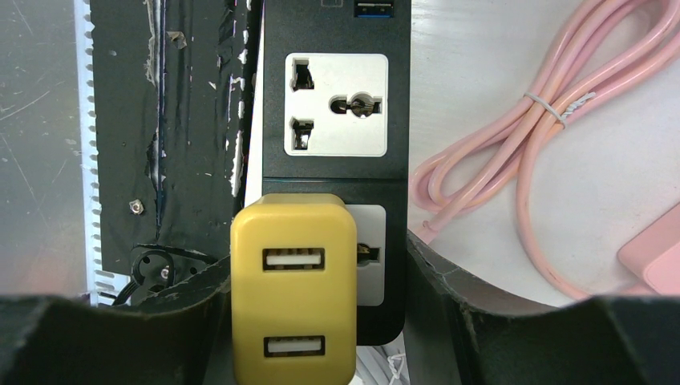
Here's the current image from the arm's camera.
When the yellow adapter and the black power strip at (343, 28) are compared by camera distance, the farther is the black power strip.
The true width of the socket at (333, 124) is 3.3 centimeters.
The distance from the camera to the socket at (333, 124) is 11.3 centimeters.
